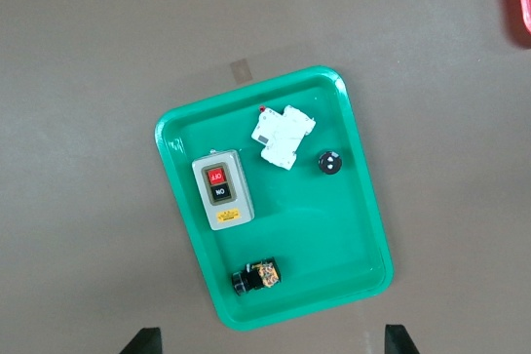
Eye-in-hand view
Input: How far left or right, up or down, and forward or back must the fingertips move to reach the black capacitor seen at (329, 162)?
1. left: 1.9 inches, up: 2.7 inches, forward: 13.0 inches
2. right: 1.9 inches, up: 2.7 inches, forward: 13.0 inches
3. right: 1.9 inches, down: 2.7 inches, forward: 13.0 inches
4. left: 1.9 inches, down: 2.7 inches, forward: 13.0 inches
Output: 2
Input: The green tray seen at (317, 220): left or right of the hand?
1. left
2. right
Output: 2
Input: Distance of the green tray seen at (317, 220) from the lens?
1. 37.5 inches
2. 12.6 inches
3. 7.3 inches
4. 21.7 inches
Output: 4
